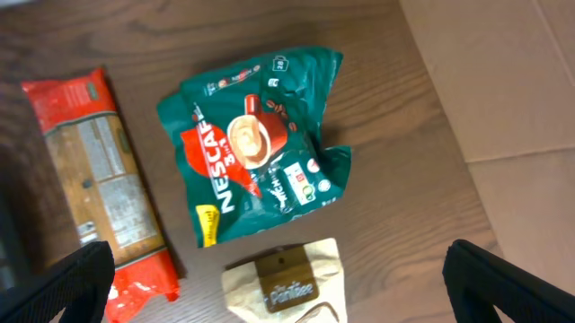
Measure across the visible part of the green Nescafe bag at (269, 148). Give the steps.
Physical size ≈ 18.2 cm
Edges: (243, 62), (291, 220)
Apparent size = √((291 − 243)² + (220 − 62)²) = 165 px
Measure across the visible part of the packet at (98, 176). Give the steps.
Physical size ≈ 28.7 cm
Edges: (63, 81), (145, 302)
Apparent size = √((145 − 63)² + (302 − 81)²) = 236 px
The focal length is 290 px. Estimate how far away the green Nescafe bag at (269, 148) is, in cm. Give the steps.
Distance = focal length × physical size ÷ apparent size = 290 × 18.2 ÷ 165 = 32.0 cm
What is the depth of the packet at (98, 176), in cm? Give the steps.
Distance = focal length × physical size ÷ apparent size = 290 × 28.7 ÷ 236 = 35.3 cm
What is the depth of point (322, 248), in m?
0.393
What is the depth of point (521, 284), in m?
0.065
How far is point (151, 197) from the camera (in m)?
0.379
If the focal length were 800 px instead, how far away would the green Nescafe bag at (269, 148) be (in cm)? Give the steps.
Distance = focal length × physical size ÷ apparent size = 800 × 18.2 ÷ 165 = 88.2 cm
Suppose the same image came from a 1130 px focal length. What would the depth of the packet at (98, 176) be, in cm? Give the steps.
Distance = focal length × physical size ÷ apparent size = 1130 × 28.7 ÷ 236 = 137.4 cm
